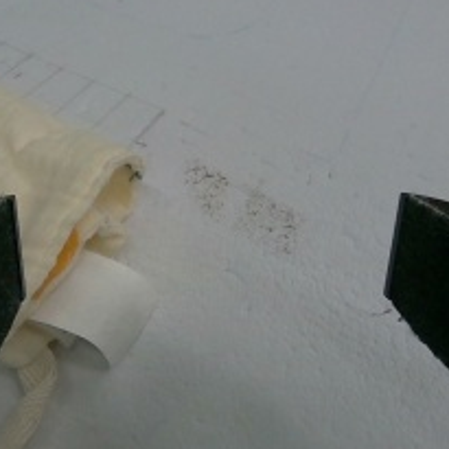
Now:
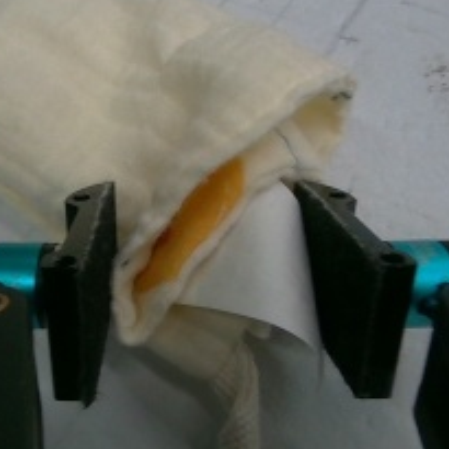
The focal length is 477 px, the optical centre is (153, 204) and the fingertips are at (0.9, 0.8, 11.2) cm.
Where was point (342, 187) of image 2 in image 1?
[122, 242]
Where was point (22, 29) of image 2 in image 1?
out of view
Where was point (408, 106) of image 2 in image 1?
[170, 192]
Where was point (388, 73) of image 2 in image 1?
[162, 169]
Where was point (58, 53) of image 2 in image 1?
out of view
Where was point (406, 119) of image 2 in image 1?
[167, 201]
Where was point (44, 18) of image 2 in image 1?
out of view
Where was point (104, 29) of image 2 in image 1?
out of view
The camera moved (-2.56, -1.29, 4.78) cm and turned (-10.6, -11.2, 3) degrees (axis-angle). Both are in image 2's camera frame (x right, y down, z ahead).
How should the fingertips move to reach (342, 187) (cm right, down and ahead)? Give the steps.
Same point in image 1: (122, 242)
Lens distortion: small
Corrected for the turn = (122, 242) rotated by (10.6, 11.2, -3) degrees = (216, 152)
Shift in x = 216 − 342 = -126 px
Pixels from centre = 216 − 153 = 63 px
Depth = (focal length × move right − pixels from centre × move ahead) / shift = (477 × (-2.56) − 63 × 4.78) / (-126) = (-1221.12 − 301.14) / (-126) = -1522.26 / (-126) = 12.1 cm
Right of the camera = (x − centre x) × depth / focal length = (342 − 153) × 12.1 / 477 = 4.8 cm
Down from the camera = (y − centre y) × depth / focal length = (187 − 204) × 12.1 / 477 = -0.4 cm
From the fingertips = (right, down, depth) − fingertips = (4.8, -0.4, 12.1) − (0.9, 0.8, 11.2) = (3.9, -1.2, 0.9) cm
Is that point where the fingertips would close? maybe
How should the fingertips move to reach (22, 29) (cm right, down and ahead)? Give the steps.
Same point in image 1: out of view, so can't triangulate
Estimated depth ≈ 12.0 cm
Right of the camera = (x − centre x) × depth / focal length = (22 − 153) × 12.0 / 477 = -3.3 cm
Down from the camera = (y − centre y) × depth / focal length = (29 − 204) × 12.0 / 477 = -4.4 cm
From the fingertips = (right, down, depth) − fingertips = (-3.3, -4.4, 12.0) − (0.9, 0.8, 11.2) = (-4.2, -5.2, 0.8) cm
Is that point where the fingertips would close? no
